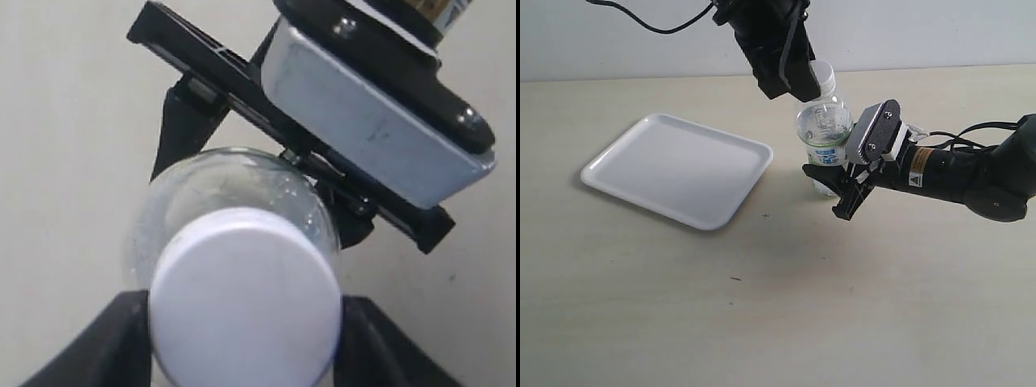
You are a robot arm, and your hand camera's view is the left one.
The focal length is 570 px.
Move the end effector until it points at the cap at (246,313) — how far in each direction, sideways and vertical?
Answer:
1 millimetre to the left; 10 millimetres up
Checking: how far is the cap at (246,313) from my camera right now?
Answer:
110 millimetres
